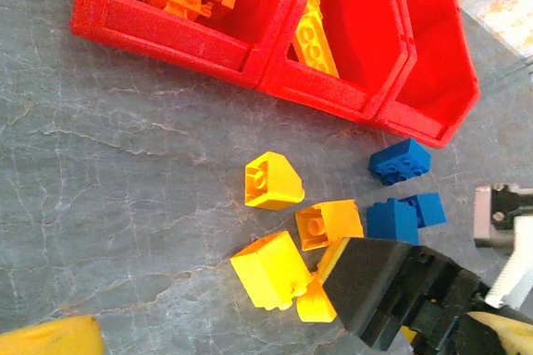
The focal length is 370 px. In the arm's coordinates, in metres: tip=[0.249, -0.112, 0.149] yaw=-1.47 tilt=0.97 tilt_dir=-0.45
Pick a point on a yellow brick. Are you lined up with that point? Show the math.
Yellow brick: at (312, 38)
Going straight down, the gripper lands at: (127, 327)
Offset right in the picture: about 0.124 m
Offset up in the picture: about 0.241 m
Picture right, in the arm's axes = (cos(yaw), sin(yaw)) = (cos(-1.47), sin(-1.47)) = (0.101, -0.995)
Picture up, in the arm's axes = (-sin(yaw), cos(yaw)) = (0.995, 0.101)
Move = offset right * picture right + offset up * picture up = 0.124 * (0.101, -0.995) + 0.241 * (0.995, 0.101) = (0.252, -0.099) m
Target = tip + move = (0.249, -0.112) + (0.252, -0.099) = (0.501, -0.211) m
Length of the move = sqrt(0.252^2 + (-0.099)^2) = 0.271 m
Lined up (within 0.02 m)? 0.271 >= 0.02, so no
